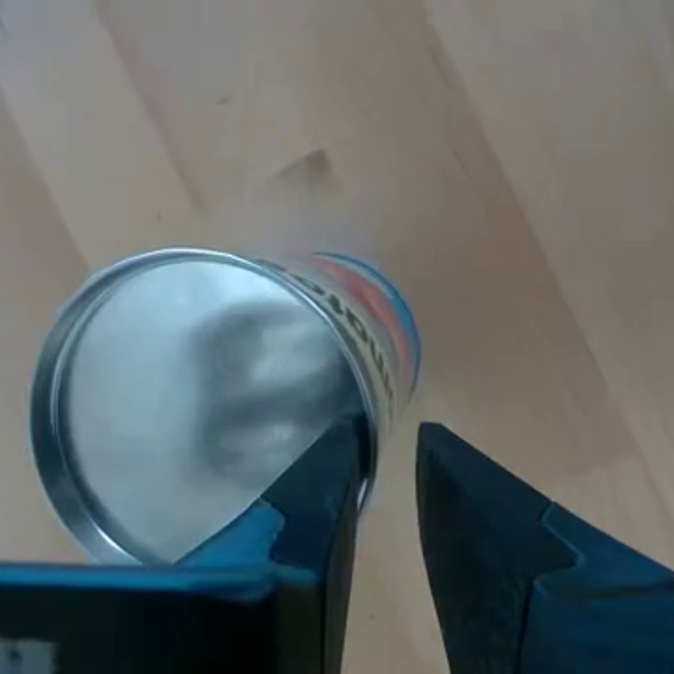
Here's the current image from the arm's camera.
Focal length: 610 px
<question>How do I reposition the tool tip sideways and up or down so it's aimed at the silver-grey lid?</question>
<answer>3.6 centimetres to the left, 0.7 centimetres up.</answer>
